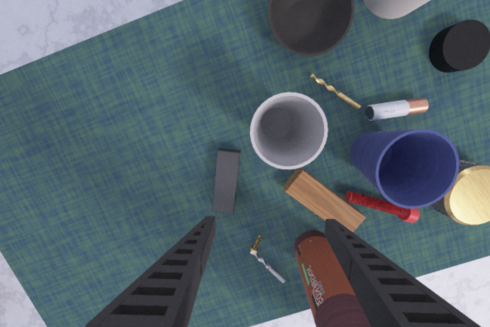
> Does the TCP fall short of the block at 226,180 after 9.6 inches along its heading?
no
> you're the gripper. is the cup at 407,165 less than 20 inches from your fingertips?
yes
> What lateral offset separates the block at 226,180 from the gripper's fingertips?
left 2 inches
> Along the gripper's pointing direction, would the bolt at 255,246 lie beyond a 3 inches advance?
yes
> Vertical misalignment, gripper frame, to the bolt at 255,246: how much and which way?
down 6 inches
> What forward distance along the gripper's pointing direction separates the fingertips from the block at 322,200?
roughly 7 inches
